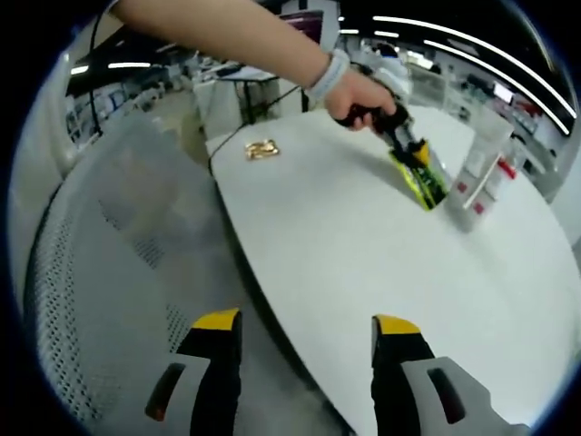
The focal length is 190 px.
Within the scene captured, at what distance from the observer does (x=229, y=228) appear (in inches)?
10.03

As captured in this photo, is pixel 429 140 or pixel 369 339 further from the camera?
pixel 429 140

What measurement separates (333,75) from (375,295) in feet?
0.811

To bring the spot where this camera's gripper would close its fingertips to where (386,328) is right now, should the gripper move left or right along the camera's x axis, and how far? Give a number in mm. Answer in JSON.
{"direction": "right", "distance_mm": 32}

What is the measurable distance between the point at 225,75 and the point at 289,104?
4.576ft

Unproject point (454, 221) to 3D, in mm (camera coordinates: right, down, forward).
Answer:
(246, -10, 243)

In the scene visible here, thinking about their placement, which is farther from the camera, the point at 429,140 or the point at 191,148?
the point at 191,148

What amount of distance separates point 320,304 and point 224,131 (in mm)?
1839

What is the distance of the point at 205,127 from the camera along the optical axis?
4.718 ft

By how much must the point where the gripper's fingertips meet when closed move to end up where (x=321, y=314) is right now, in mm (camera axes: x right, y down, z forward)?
(7, 31, 48)

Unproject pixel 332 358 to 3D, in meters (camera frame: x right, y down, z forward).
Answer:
(0.028, 0.122, 0.148)

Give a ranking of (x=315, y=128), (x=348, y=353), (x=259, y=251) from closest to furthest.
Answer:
1. (x=348, y=353)
2. (x=259, y=251)
3. (x=315, y=128)

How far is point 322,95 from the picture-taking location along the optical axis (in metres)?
0.192

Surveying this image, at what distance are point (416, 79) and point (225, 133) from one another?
1.930m

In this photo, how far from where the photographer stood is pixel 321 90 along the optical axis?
182mm

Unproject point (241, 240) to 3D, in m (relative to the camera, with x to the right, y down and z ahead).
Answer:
(-0.075, 0.016, 0.230)

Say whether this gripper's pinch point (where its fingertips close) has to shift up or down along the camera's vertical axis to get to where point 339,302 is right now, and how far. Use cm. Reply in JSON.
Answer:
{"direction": "down", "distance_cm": 2.0}

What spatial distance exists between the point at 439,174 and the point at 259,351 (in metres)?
0.387

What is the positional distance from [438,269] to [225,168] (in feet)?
1.235

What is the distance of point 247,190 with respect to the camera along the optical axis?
28.4 cm

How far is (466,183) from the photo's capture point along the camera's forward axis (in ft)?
0.677

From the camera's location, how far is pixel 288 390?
13.5 centimetres

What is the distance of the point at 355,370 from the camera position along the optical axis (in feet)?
0.456

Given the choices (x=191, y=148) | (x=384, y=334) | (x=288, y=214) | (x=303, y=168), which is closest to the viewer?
(x=384, y=334)

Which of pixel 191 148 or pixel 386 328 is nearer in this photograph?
pixel 386 328

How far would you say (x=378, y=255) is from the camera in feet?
0.702

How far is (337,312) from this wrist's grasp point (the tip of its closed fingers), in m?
0.061
